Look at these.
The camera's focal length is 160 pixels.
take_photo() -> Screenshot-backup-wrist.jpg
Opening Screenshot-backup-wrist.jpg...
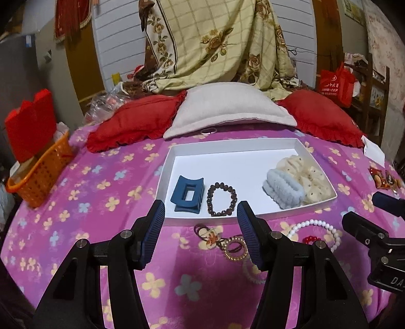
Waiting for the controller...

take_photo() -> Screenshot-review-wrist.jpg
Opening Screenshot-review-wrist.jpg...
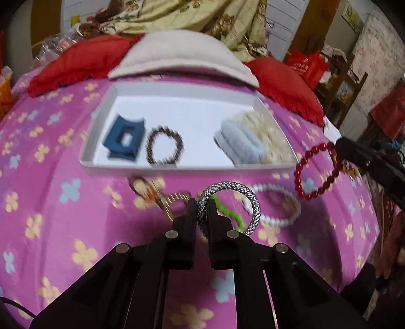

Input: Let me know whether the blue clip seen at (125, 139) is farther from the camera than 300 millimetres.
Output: no
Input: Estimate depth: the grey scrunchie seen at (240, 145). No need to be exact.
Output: approximately 217 millimetres
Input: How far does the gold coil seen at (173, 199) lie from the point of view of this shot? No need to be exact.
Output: approximately 185 millimetres
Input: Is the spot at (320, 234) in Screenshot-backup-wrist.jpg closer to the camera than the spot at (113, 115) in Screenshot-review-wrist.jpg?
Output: yes
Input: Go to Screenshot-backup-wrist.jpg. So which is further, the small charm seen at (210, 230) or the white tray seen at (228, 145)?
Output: the white tray
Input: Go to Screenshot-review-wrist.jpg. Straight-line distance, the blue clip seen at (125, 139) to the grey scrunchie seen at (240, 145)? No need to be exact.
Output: approximately 172 millimetres
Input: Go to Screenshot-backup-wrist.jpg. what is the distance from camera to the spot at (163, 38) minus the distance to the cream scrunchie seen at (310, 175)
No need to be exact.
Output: approximately 487 millimetres
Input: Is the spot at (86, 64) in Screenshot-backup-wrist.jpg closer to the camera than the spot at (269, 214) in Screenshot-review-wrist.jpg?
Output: no
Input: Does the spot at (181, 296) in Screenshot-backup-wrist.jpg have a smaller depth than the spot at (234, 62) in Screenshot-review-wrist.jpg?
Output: yes
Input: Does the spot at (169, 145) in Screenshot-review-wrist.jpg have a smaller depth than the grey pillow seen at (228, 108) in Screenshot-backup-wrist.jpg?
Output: yes
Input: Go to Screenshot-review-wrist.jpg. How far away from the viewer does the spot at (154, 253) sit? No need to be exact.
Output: approximately 61 millimetres
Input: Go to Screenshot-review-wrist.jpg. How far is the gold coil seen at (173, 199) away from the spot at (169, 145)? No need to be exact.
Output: approximately 88 millimetres
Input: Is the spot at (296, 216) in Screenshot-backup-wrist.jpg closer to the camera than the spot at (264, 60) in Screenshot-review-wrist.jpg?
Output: yes
